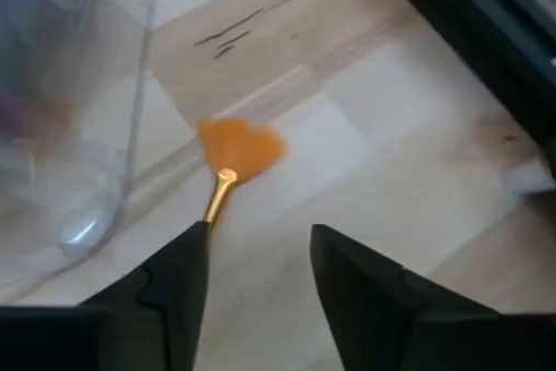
Which horizontal and vertical shift centers the end effector on the orange-tipped brush handle? In meters, please. Answer in a sentence. -> Correction is 0.011m left and 0.011m up.
By how much should the gripper move forward to bring its tips level with the orange-tipped brush handle? In meters, please. Tell me briefly. -> 0.024m in the pointing direction.
